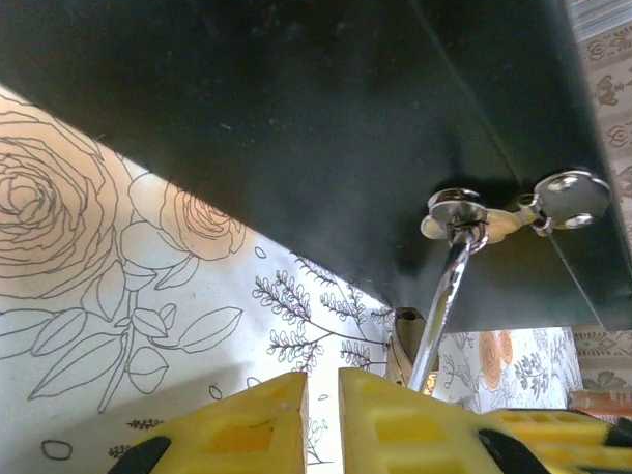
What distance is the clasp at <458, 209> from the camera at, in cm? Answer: 9.4
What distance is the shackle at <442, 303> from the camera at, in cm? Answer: 10.7
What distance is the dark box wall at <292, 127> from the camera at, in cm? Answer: 8.0
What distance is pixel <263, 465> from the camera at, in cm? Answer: 5.7
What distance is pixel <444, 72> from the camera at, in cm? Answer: 6.4
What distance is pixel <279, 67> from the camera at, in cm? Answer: 6.7
